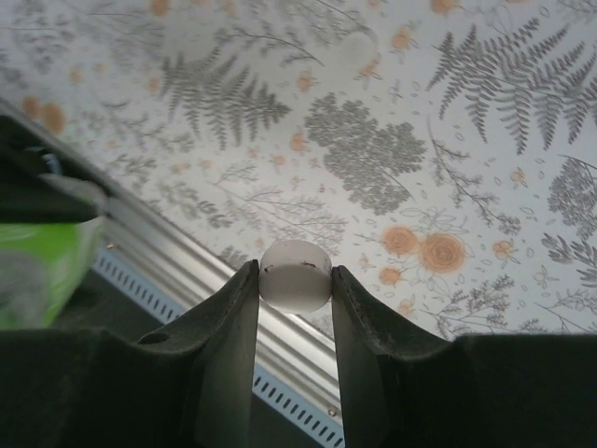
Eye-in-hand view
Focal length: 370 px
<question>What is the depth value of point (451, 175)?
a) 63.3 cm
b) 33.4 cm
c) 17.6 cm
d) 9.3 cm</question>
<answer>b</answer>
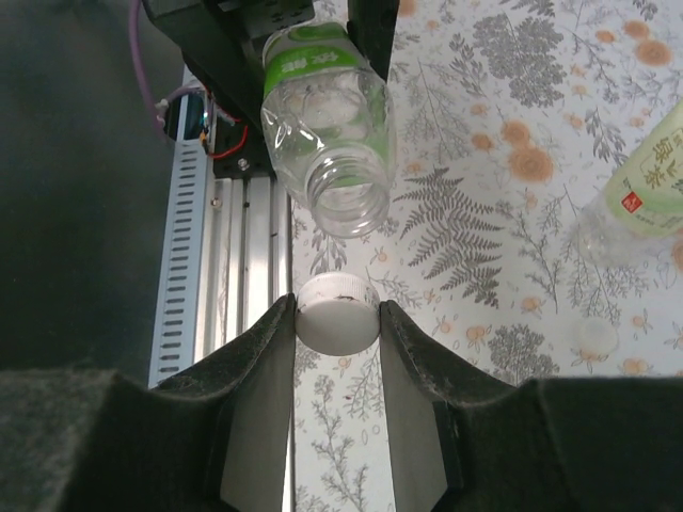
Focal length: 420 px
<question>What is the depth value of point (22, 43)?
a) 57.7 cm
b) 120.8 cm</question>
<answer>a</answer>
